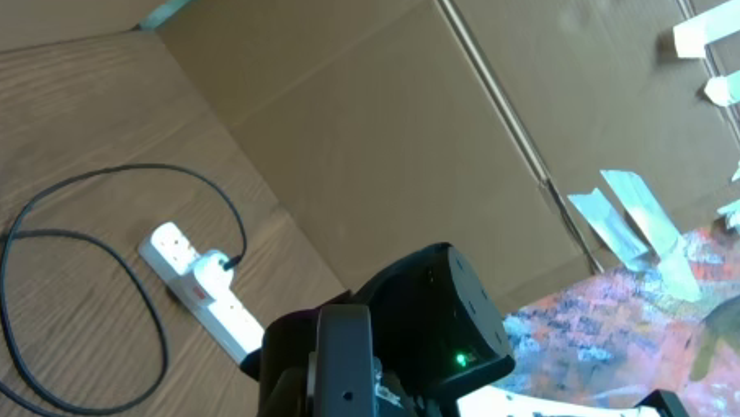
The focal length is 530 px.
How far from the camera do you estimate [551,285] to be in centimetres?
102.7

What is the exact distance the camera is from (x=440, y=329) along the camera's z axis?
0.237 metres

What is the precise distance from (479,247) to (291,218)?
1.180 ft

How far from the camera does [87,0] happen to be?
1.979 ft

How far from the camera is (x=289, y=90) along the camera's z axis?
3.040ft

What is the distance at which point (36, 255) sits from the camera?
0.480 metres

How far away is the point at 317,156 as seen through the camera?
38.11 inches

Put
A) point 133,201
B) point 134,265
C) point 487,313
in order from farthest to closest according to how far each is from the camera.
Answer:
point 133,201 > point 134,265 > point 487,313

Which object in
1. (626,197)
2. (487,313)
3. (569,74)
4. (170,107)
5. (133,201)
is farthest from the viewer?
(626,197)

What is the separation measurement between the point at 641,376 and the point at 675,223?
350 millimetres

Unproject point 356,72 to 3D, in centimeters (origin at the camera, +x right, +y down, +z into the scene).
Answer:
(-2.3, -23.1, 90.5)

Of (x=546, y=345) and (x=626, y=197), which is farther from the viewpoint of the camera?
(x=546, y=345)

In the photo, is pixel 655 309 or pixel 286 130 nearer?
pixel 286 130

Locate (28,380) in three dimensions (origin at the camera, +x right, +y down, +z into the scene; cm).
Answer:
(-27.5, 13.8, 41.4)

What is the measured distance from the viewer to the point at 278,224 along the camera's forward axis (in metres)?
0.952

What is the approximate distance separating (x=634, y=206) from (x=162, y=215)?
0.788m

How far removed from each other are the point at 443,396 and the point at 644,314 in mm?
939

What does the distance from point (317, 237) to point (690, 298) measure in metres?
0.719

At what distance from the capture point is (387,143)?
37.29 inches

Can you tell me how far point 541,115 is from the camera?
2.975ft

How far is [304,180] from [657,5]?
64.3 centimetres

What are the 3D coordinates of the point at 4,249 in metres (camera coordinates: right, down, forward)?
(-0.322, 0.036, 0.452)

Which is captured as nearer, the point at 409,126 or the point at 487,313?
the point at 487,313
